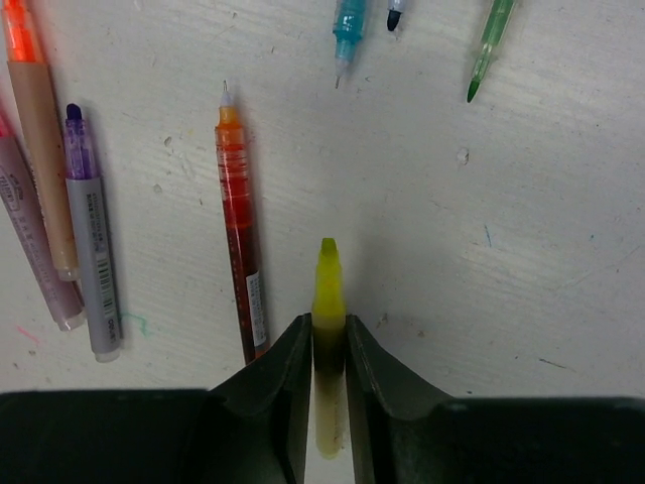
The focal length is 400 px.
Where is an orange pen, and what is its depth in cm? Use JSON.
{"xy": [27, 68], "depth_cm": 13.0}
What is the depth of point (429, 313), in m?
0.14
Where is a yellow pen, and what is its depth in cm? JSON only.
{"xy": [328, 312], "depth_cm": 12.5}
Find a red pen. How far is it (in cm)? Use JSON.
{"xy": [229, 131], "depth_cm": 12.6}
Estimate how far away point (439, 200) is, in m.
0.13
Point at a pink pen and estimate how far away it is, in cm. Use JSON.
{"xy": [18, 196], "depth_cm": 14.9}
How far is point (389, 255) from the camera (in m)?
0.14
